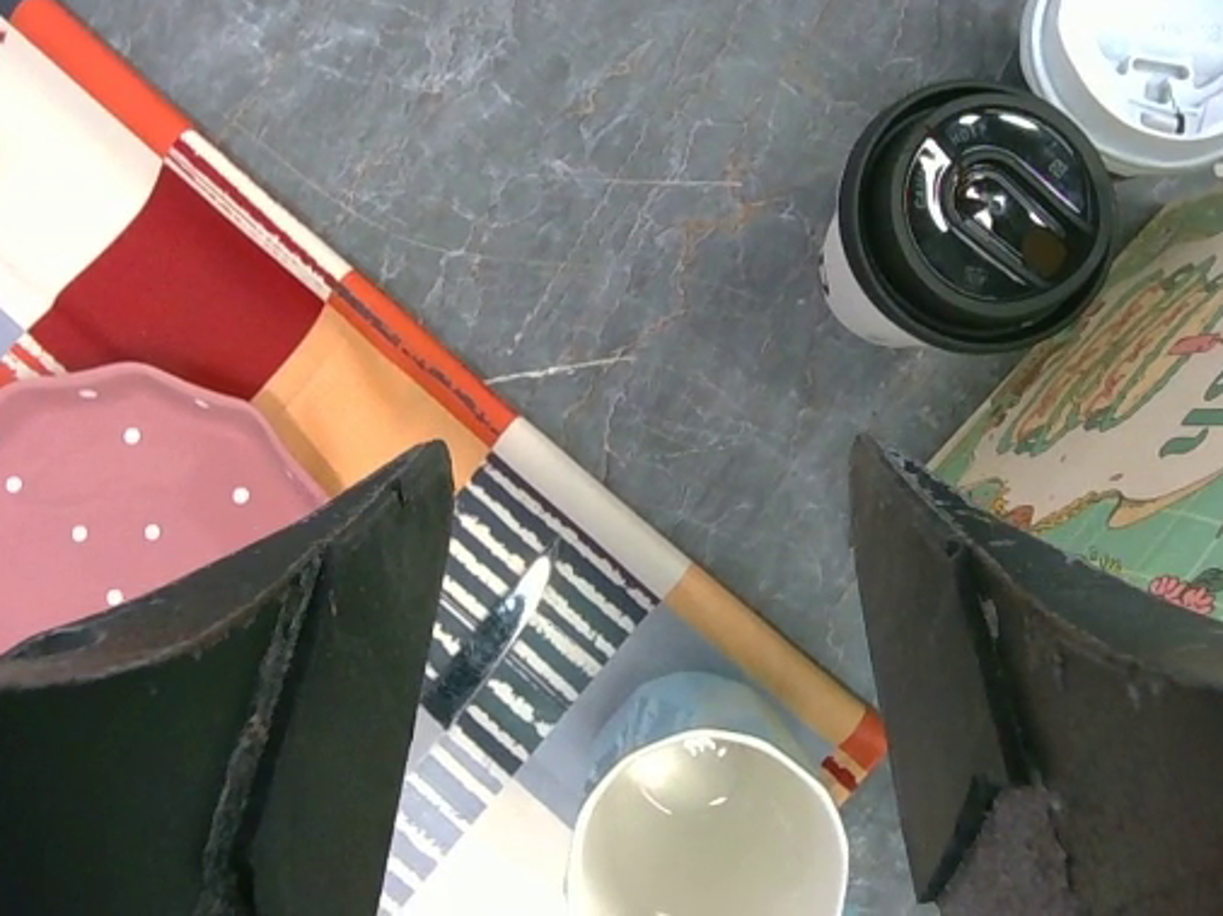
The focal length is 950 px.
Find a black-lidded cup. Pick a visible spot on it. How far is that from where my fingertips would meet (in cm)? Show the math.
Where the fingertips would meet: pixel (648, 458), depth: about 14.9 cm
Black-lidded cup: pixel (970, 233), depth: about 28.6 cm
Forward = object depth - fingertip depth = 28.6 - 14.9 = 13.7 cm
Right of the fingertips: about 9.6 cm
Down from the fingertips: about -5.1 cm
Distance = sqrt(forward^2 + right^2 + down^2) = sqrt(13.7^2 + 9.6^2 + (-5.1)^2) = 17.5 cm
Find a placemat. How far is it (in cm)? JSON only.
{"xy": [117, 240], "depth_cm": 40.2}
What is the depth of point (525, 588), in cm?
39.0
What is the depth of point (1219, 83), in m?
0.318
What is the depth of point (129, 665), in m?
0.065
